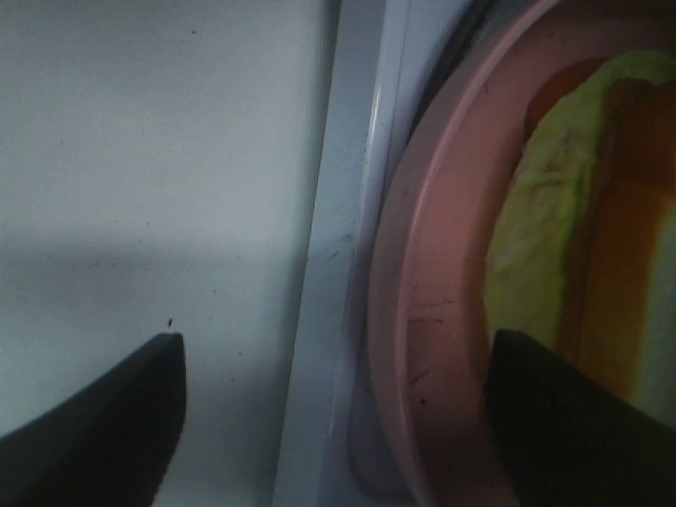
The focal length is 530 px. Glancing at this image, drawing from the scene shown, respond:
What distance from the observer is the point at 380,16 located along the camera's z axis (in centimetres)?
16.1

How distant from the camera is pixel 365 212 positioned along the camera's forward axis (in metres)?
0.165

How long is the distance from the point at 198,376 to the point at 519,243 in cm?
12.3

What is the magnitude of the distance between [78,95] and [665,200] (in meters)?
0.177

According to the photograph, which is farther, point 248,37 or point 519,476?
point 248,37

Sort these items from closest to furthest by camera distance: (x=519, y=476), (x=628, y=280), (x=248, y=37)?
(x=519, y=476) < (x=628, y=280) < (x=248, y=37)

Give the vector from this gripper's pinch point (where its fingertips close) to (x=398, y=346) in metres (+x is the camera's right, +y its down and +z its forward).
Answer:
(0.016, -0.001, 0.018)

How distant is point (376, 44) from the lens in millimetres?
161

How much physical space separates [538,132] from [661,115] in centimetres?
3.5

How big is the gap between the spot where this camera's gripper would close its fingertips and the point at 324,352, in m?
0.052

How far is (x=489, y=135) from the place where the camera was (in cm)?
17.5

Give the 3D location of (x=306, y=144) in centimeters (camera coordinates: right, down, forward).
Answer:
(-1.2, -3.4, 20.1)

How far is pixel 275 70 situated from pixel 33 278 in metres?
0.105

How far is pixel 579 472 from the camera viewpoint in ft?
0.275

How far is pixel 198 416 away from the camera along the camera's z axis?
19.5 centimetres

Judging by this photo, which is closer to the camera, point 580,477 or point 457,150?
point 580,477

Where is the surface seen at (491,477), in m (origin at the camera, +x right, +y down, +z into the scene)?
(0.054, 0.085, 0.185)

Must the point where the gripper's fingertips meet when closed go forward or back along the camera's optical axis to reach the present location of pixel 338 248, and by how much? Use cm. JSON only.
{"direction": "forward", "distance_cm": 5.0}

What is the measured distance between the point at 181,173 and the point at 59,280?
50mm

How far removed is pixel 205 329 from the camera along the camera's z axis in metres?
0.192

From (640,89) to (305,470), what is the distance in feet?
0.553

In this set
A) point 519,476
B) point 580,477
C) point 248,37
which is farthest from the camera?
point 248,37

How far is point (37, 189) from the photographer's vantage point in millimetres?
158

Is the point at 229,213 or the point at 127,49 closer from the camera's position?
the point at 127,49

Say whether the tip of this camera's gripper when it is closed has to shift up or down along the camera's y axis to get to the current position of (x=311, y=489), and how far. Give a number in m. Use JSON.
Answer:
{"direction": "down", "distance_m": 0.052}

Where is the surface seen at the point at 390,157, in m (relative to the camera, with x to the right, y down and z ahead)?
(0.017, -0.024, 0.167)

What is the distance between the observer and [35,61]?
0.153 meters
